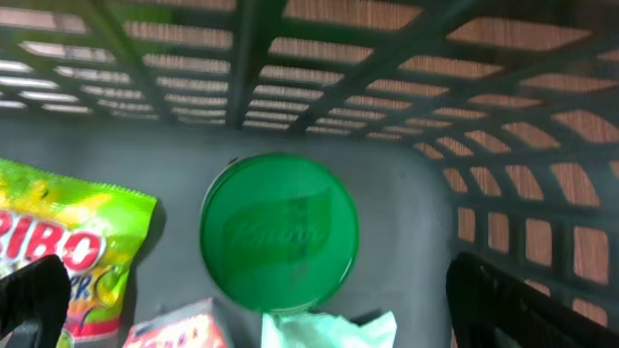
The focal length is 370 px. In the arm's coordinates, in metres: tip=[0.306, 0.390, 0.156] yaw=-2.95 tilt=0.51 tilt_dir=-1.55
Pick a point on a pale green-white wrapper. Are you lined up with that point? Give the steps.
Pale green-white wrapper: at (333, 330)
Where the gripper would land: (245, 235)
Gap right in the image ≈ 0.056 m
Gap up in the image ≈ -0.070 m
Image right, in the arm's axes = (cos(yaw), sin(yaw)) = (cos(-2.95), sin(-2.95)) = (-0.982, -0.190)
Image up, in the arm's axes = (-sin(yaw), cos(yaw)) = (0.190, -0.982)
Move = gap right × image right + gap up × image up = 0.056 × (-0.982, -0.190) + (-0.070) × (0.190, -0.982) = (-0.068, 0.058) m
Target = tip + move = (0.306, 0.390) + (-0.068, 0.058) = (0.238, 0.448) m
Length of the move = √((-0.068)² + 0.058²) = 0.089 m
Lined up (within 0.02 m)? 0.089 ≥ 0.02, so no
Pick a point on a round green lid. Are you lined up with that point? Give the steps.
Round green lid: at (278, 231)
Where the gripper would land: (245, 235)
Gap right in the image ≈ 0.013 m
Gap up in the image ≈ 0.002 m
Image right, in the arm's axes = (cos(yaw), sin(yaw)) = (cos(-2.95), sin(-2.95)) = (-0.982, -0.190)
Image up, in the arm's axes = (-sin(yaw), cos(yaw)) = (0.190, -0.982)
Move = gap right × image right + gap up × image up = 0.013 × (-0.982, -0.190) + 0.002 × (0.190, -0.982) = (-0.012, -0.004) m
Target = tip + move = (0.306, 0.390) + (-0.012, -0.004) = (0.294, 0.386) m
Length of the move = √((-0.012)² + (-0.004)²) = 0.013 m
Lined up (within 0.02 m)? 0.013 < 0.02, so yes
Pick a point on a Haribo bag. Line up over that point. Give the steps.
Haribo bag: at (3, 240)
Where the gripper would land: (245, 235)
Gap right in the image ≈ -0.126 m
Gap up in the image ≈ -0.013 m
Image right, in the arm's axes = (cos(yaw), sin(yaw)) = (cos(-2.95), sin(-2.95)) = (-0.982, -0.190)
Image up, in the arm's axes = (-sin(yaw), cos(yaw)) = (0.190, -0.982)
Move = gap right × image right + gap up × image up = -0.126 × (-0.982, -0.190) + (-0.013) × (0.190, -0.982) = (0.121, 0.037) m
Target = tip + move = (0.306, 0.390) + (0.121, 0.037) = (0.427, 0.427) m
Length of the move = √(0.121² + 0.037²) = 0.127 m
Lined up before moving (within 0.02 m)? 0.127 ≥ 0.02, so no
